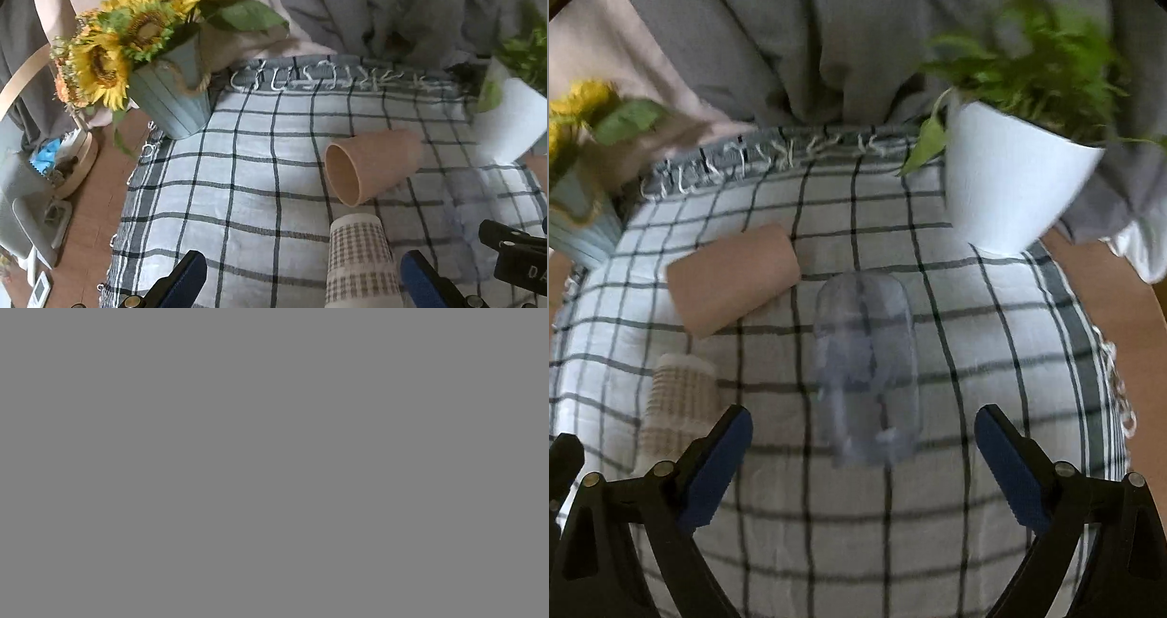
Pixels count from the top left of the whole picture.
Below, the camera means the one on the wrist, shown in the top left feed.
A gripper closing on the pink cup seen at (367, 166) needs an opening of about 7.0 cm.
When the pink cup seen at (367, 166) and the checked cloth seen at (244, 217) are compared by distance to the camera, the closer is the pink cup.
